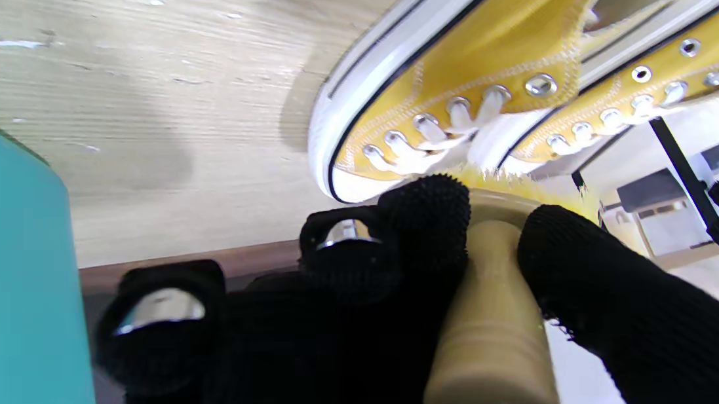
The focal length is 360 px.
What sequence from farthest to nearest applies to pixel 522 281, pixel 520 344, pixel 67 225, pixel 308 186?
pixel 308 186 → pixel 67 225 → pixel 522 281 → pixel 520 344

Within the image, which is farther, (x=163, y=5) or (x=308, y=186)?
(x=308, y=186)

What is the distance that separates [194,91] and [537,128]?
0.739 ft

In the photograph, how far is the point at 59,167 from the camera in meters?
0.199

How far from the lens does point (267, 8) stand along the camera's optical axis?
0.149 m

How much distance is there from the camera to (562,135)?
26.1cm

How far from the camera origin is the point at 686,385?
0.070 m

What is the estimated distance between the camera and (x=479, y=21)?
0.450 ft

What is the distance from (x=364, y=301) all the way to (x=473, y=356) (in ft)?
0.085

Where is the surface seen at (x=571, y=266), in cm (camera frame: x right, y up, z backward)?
(5.7, -1.7, -9.8)

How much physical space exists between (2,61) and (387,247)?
16.6cm

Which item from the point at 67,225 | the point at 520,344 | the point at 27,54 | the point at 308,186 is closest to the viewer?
the point at 520,344

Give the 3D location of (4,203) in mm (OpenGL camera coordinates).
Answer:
(-161, -1, -154)

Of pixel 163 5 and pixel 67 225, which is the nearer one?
pixel 163 5

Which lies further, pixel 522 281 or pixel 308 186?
pixel 308 186

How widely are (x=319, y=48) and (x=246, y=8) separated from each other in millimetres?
42

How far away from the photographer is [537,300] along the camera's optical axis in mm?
103

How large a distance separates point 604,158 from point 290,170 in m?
0.499

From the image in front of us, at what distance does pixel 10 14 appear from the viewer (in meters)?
0.119

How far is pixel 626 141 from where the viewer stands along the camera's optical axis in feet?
1.652

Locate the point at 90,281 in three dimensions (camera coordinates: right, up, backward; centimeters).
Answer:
(-30.0, -8.9, -38.4)

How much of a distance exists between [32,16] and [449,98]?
16.2 cm

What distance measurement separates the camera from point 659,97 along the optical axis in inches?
8.99
